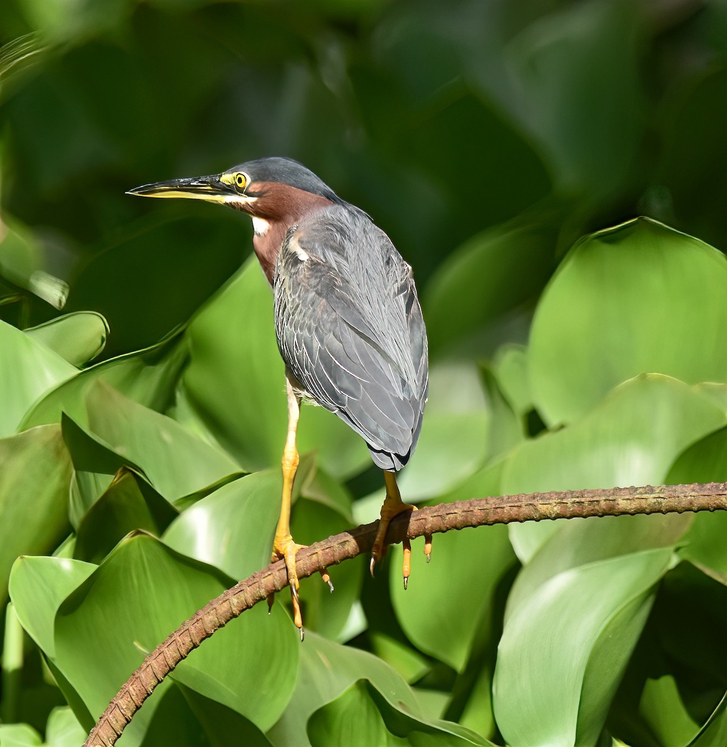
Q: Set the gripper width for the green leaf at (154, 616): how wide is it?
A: About 143 mm
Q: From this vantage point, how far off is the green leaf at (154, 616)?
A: About 826 mm
